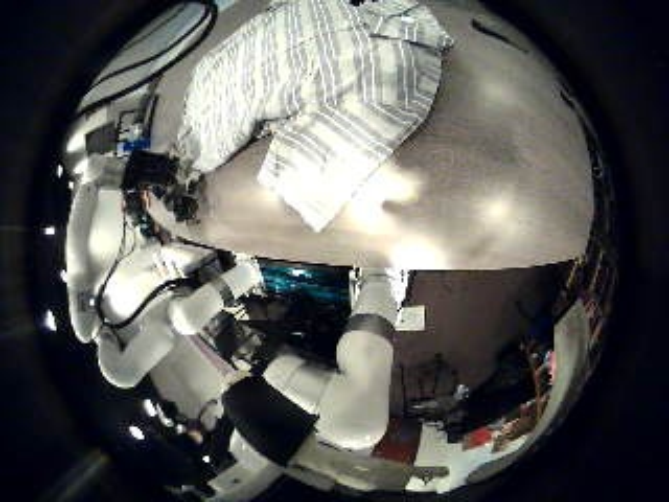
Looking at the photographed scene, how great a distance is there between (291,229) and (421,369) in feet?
7.028

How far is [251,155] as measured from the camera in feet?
0.911

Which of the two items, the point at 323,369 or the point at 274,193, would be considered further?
the point at 274,193

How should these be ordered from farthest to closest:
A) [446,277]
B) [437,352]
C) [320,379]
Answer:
1. [437,352]
2. [446,277]
3. [320,379]

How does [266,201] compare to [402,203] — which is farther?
[266,201]

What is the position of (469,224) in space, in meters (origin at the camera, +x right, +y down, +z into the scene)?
(0.208, -0.033, 0.184)

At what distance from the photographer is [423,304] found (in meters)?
1.106

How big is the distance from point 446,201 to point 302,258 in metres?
0.277

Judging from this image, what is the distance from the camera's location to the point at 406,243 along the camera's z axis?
234 millimetres

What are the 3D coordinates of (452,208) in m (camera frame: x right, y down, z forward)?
(0.177, -0.056, 0.187)

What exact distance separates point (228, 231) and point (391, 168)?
1.378 feet

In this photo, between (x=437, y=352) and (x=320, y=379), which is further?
(x=437, y=352)

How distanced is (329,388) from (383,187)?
0.959 ft

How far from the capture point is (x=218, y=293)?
1.324ft

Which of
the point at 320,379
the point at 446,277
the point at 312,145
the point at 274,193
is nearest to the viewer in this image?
the point at 320,379

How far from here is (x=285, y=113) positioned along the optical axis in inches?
7.27

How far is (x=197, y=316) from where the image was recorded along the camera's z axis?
321mm

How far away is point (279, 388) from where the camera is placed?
0.570 ft

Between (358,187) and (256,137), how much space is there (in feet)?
0.692

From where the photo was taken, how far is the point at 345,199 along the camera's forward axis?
234 millimetres

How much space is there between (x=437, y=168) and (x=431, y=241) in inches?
4.26

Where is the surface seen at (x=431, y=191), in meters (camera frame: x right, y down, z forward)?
(0.145, -0.078, 0.191)

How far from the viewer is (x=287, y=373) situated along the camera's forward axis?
0.601 ft
